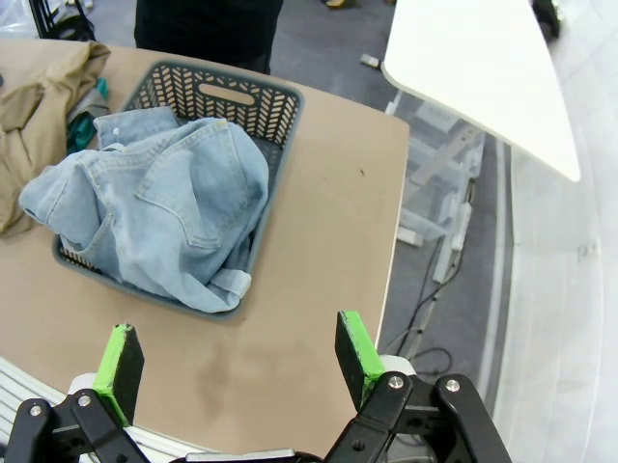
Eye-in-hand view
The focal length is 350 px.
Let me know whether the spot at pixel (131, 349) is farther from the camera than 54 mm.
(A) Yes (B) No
A
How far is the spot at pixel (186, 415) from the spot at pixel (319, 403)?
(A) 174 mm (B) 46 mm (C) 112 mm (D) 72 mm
A
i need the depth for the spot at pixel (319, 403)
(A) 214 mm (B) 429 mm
B
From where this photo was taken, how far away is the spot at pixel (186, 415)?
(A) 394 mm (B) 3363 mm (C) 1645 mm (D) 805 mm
A
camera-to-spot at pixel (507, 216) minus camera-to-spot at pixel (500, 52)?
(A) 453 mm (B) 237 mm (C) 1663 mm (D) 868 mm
D
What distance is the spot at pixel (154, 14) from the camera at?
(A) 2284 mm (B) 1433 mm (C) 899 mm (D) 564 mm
D
